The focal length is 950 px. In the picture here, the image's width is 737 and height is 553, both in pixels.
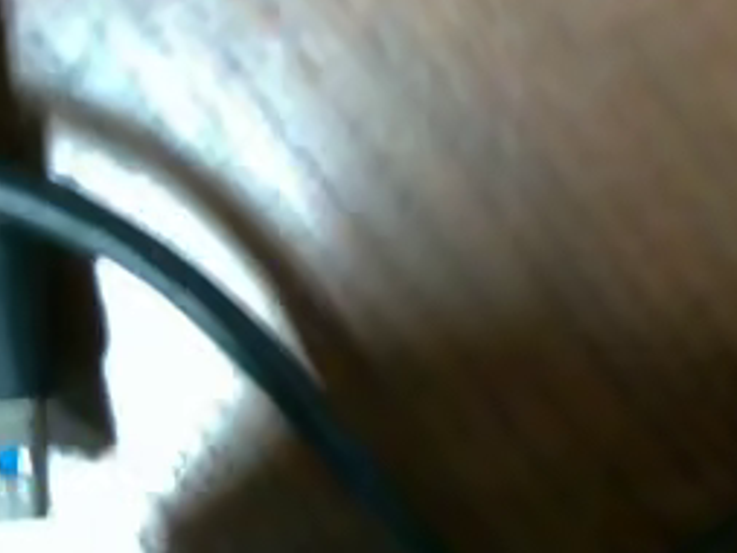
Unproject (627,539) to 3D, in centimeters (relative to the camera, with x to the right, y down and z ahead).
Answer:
(2.6, 2.6, 9.1)

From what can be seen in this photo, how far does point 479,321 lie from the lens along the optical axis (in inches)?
3.45

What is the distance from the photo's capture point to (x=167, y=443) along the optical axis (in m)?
0.10

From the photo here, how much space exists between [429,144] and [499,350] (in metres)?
0.02

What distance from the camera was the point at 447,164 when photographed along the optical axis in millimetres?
85

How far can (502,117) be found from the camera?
8.3 centimetres

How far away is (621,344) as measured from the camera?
8.6 centimetres

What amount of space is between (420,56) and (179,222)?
0.03 meters

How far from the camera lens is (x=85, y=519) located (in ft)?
0.32

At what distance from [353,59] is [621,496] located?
4.8cm

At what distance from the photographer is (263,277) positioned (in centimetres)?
9.0

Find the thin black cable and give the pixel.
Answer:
(321, 423)

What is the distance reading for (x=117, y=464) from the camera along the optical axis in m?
0.10

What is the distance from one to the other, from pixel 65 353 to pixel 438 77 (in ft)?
0.15

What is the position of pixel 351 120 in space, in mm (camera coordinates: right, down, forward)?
(-1, -14, 85)
